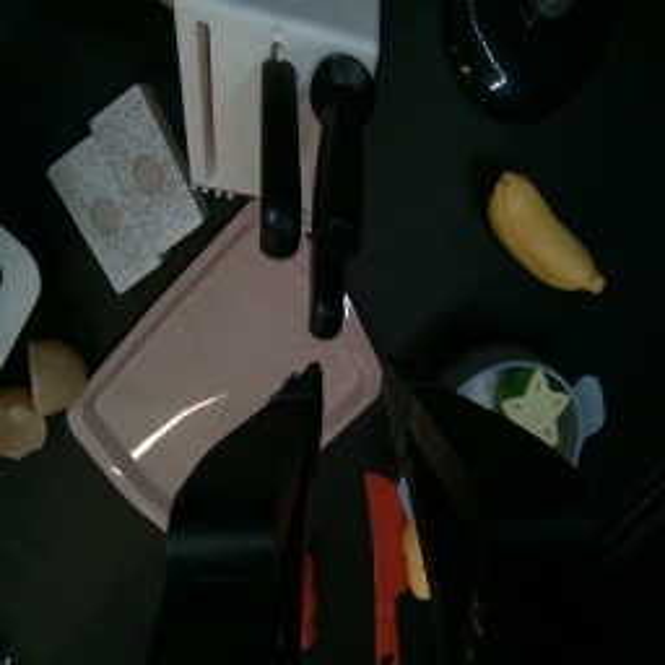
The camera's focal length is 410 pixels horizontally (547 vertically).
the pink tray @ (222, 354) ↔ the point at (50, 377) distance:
5 inches.
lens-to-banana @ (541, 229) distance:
11 inches.
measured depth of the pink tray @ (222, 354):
12 inches.
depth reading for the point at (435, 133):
11 inches.
